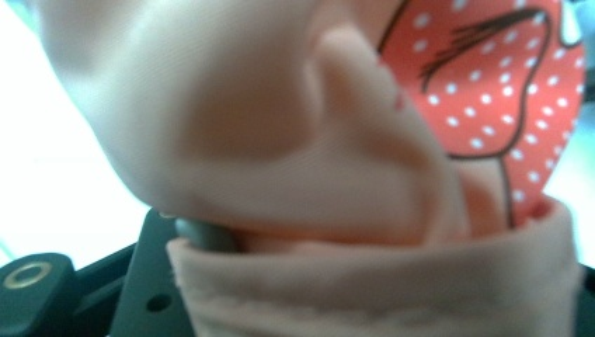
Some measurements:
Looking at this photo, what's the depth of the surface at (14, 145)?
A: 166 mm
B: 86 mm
A
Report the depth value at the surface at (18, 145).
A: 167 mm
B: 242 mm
A
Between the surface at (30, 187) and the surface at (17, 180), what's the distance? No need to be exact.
8 mm
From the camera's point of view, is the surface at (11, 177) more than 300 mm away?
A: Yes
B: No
B
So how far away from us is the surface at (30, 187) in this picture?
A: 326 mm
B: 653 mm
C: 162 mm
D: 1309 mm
C
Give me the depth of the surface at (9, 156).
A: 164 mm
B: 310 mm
A
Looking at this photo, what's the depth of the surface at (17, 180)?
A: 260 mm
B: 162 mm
B
